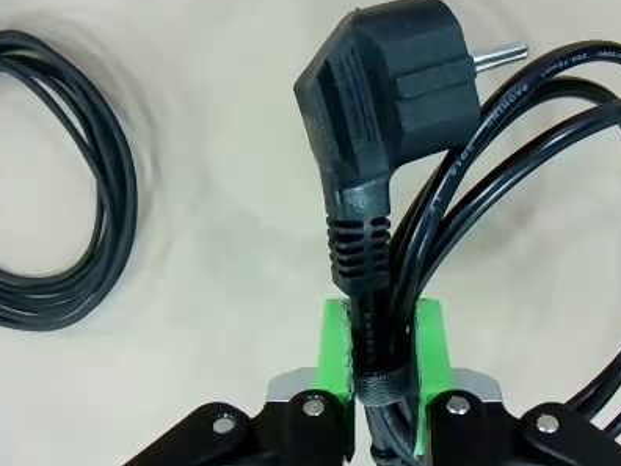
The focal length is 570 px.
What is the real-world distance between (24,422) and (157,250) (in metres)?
0.176

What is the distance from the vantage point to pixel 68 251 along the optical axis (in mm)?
283

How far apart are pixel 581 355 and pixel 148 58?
277mm

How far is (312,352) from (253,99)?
0.135 metres

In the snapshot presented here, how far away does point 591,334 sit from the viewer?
285 mm

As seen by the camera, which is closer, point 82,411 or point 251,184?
point 251,184

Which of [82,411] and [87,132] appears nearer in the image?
[87,132]

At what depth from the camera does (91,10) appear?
23.7cm

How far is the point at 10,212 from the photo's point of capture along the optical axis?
0.277 meters

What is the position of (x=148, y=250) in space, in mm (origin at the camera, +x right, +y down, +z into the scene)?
(-83, 9, 279)

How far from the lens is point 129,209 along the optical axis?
26.0 centimetres

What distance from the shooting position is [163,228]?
0.275 meters

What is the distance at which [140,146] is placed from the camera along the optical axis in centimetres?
26.0

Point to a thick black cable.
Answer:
[552,195]

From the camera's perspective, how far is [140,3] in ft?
0.771

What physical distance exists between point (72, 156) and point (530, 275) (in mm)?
239

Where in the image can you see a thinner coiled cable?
(11, 171)

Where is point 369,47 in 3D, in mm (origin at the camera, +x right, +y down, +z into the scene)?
(13, -41, 119)

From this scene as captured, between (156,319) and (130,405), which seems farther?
(130,405)
